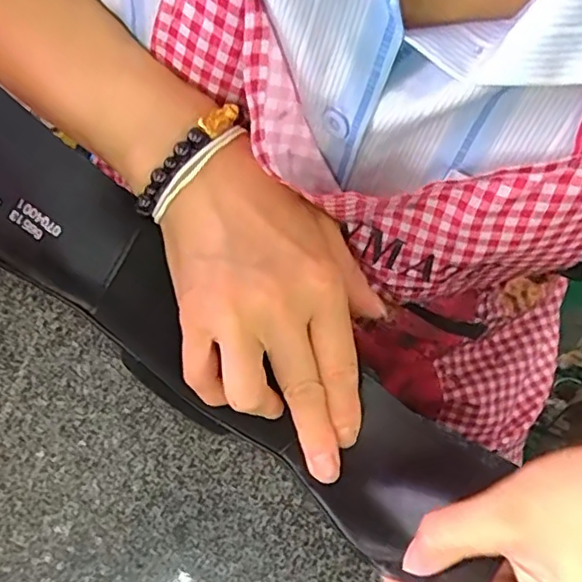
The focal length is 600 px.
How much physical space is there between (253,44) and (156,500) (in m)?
0.200

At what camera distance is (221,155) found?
10.56 inches

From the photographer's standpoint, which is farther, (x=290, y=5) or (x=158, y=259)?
(x=158, y=259)

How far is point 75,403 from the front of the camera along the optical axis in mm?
292

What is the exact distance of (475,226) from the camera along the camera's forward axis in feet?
0.907

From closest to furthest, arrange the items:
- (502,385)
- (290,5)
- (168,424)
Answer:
(290,5) < (168,424) < (502,385)

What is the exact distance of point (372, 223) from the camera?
0.305 m

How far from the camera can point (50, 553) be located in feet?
0.848

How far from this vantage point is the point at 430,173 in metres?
0.277

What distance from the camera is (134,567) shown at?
25.8cm

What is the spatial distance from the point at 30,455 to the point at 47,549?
1.81 inches

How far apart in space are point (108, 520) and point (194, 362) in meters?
0.086

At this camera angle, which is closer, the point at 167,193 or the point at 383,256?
the point at 167,193

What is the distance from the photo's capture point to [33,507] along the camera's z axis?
0.267 m

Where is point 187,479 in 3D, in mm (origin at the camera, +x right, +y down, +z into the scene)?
(-50, 91, 279)

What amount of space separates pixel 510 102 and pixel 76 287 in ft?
0.641

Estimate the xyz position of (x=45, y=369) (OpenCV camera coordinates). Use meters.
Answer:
(-0.125, 0.040, 0.298)

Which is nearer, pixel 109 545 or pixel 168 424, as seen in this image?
pixel 109 545

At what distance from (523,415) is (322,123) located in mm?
286

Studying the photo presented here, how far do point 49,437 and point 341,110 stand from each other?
20.1 centimetres

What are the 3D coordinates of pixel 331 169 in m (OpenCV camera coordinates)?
(0.018, -0.055, 0.288)

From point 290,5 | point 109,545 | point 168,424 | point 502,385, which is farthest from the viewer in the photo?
point 502,385

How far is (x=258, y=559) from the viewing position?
264 millimetres
